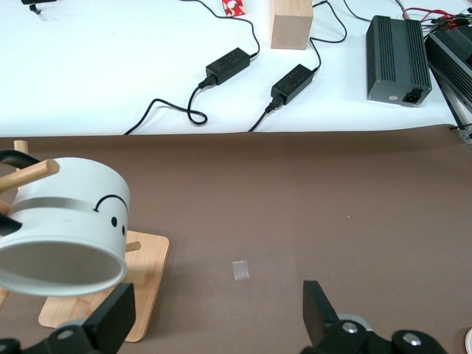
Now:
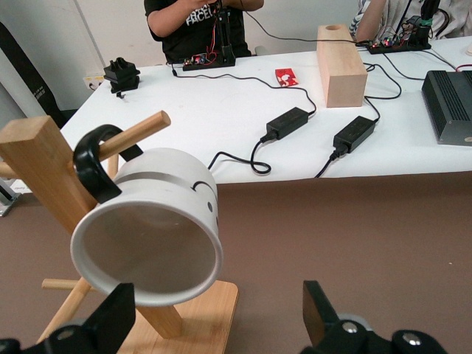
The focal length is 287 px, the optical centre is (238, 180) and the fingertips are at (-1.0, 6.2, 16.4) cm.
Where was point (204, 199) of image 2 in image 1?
[107, 216]
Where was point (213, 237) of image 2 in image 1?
[114, 255]
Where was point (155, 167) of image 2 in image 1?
[57, 191]
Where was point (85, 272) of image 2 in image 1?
[2, 283]
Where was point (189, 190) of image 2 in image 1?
[91, 213]
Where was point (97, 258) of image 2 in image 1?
[11, 268]
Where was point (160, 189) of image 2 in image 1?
[60, 221]
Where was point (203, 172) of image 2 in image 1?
[111, 181]
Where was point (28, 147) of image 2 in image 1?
out of view
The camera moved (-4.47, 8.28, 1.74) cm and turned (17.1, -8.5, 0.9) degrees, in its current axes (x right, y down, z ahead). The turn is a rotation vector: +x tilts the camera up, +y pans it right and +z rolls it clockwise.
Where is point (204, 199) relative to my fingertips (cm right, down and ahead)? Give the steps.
Match in image 1: (107, 216)
Lens distortion: small
With the camera's turn undone = (107, 216) rotated by (-17.1, 8.5, -0.9) degrees = (148, 306)
Disparity in y = 306 - 199 = 107 px
Pixels from centre = 306 - 180 = 126 px
Depth = (focal length × move down - pixels from centre × move ahead) / disparity = (287 × 8.28 - 126 × 1.74) / 107 = (2376.36 - 219.24) / 107 = 2157.12 / 107 = 20.2 cm
Right of the camera = (x - centre x) × depth / focal length = (204 - 238) × 20.2 / 287 = -2.4 cm
Down from the camera = (y - centre y) × depth / focal length = (199 - 180) × 20.2 / 287 = 1.3 cm
From the fingertips = (right, down, depth) - fingertips = (-2.4, 1.3, 20.2) - (-1.0, 6.2, 16.4) = (-1.4, -4.9, 3.8) cm
Between the fingers? no
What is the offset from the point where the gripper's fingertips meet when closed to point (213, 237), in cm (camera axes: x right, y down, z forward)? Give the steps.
Match in image 1: (114, 255)
Lens distortion: small
With the camera's turn undone = (114, 255) rotated by (-17.1, 8.5, -0.9) degrees = (151, 352)
Disparity in y = 352 - 237 = 115 px
Pixels from centre = 352 - 180 = 172 px
Depth = (focal length × move down - pixels from centre × move ahead) / disparity = (287 × 8.28 - 172 × 1.74) / 115 = (2376.36 - 299.28) / 115 = 2077.08 / 115 = 18.1 cm
Right of the camera = (x - centre x) × depth / focal length = (213 - 238) × 18.1 / 287 = -1.6 cm
Down from the camera = (y - centre y) × depth / focal length = (237 - 180) × 18.1 / 287 = 3.6 cm
From the fingertips = (right, down, depth) - fingertips = (-1.6, 3.6, 18.1) - (-1.0, 6.2, 16.4) = (-0.6, -2.6, 1.7) cm
Between the fingers? no
